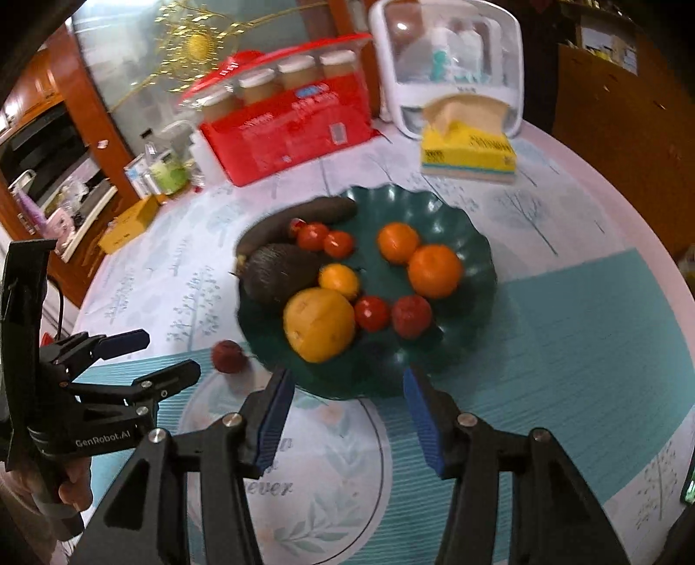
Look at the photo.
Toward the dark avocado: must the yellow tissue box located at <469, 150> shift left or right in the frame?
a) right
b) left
b)
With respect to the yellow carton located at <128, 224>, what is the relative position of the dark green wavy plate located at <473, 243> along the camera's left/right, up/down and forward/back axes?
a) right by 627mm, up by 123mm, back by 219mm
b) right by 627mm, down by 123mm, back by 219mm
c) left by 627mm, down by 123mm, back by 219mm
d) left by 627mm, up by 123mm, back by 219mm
b)
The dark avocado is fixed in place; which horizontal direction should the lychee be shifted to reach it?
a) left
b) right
a)
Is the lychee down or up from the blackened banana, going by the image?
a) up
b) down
b)
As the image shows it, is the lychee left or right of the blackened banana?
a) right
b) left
a)
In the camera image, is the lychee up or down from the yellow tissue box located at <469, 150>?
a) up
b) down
b)
